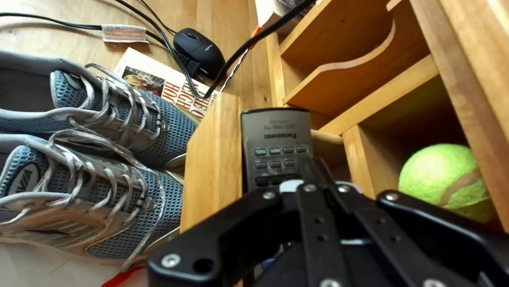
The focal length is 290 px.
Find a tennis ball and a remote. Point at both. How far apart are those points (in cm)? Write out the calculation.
Tennis ball: pixel (439, 177), depth ≈ 18.9 cm
Remote: pixel (276, 137), depth ≈ 17.2 cm
Offset in the image plane ≈ 10.9 cm
Depth offset = 18.9 − 17.2 = 1.7 cm
Total distance = √(offset in the image plane² + depth offset²) = √(10.9² + 1.7²) = 11.0 cm
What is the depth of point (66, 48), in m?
0.402
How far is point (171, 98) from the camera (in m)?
0.433
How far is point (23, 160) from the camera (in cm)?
22.6
